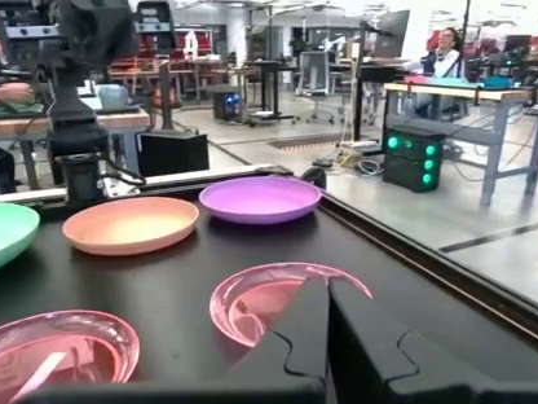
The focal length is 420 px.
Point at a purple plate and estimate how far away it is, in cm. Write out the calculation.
Position in the image: (259, 200)
Endpoints: (199, 200), (318, 200)
Apparent size = 318 - 199 = 119 px
Actual size: about 18.9 cm
Depth = focal length * actual size / apparent size = 420 * 18.9 / 119 = 66.7 cm
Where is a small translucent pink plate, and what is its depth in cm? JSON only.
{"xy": [66, 347], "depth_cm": 36.2}
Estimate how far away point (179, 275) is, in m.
0.49
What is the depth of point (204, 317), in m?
0.41
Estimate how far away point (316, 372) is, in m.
0.06
